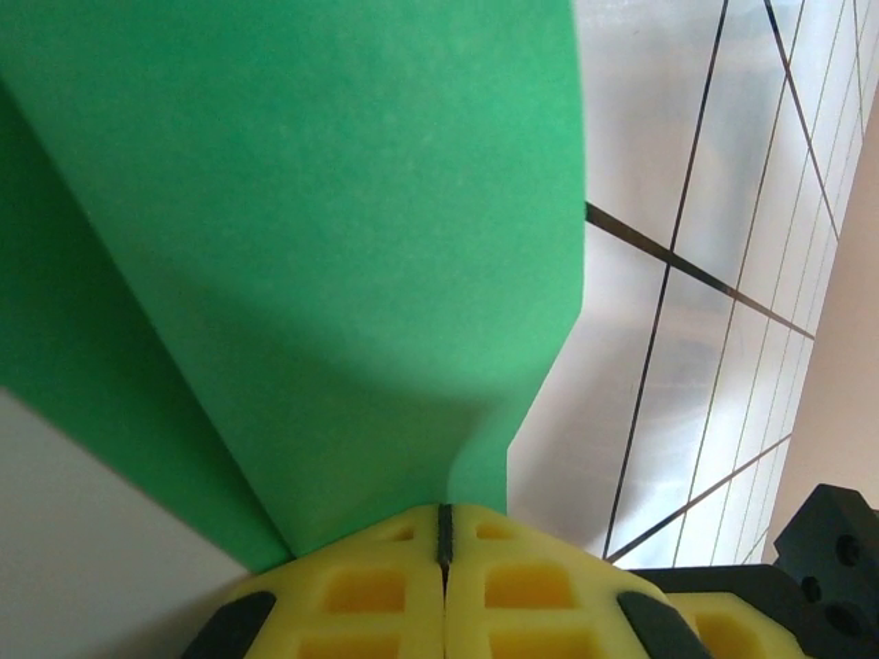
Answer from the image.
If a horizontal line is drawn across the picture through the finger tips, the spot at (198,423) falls above it.
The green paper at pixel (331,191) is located 6.1 cm from the end effector's fingertips.
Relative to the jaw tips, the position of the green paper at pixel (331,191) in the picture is higher.
